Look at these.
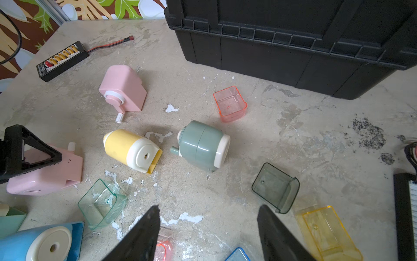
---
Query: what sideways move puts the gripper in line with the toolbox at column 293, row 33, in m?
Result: Right: 0.131 m
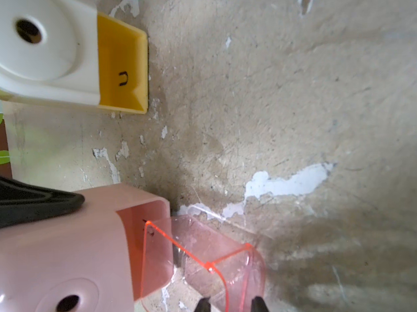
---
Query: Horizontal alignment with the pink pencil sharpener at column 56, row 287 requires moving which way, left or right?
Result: Left
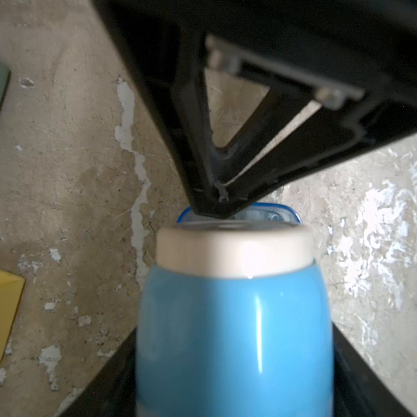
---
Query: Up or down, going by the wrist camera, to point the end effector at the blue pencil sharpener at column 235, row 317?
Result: Up
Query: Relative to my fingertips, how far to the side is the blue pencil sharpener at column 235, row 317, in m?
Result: Left: 0.001 m
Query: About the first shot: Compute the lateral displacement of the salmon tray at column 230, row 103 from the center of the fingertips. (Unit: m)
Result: Right: 0.048 m
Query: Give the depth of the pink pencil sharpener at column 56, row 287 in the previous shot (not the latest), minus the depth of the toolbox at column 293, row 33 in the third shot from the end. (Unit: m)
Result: -0.142 m
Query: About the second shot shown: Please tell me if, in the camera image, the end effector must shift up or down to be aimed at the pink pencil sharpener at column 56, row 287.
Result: Up
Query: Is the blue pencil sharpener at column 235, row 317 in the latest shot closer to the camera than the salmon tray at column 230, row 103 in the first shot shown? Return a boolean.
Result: True
